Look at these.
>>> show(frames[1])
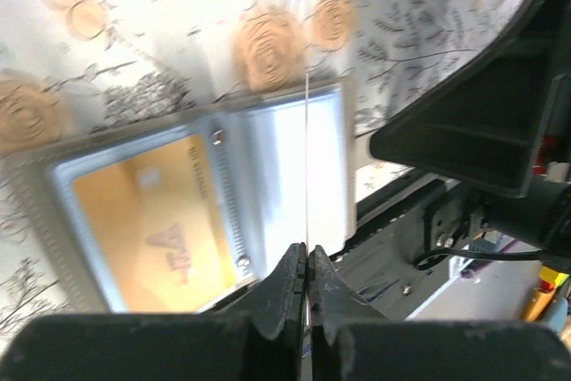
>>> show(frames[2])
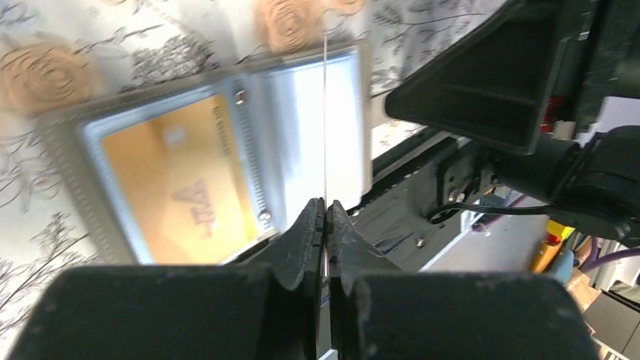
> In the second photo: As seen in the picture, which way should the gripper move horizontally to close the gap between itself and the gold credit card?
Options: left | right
left
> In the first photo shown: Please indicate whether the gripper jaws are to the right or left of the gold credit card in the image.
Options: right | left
right
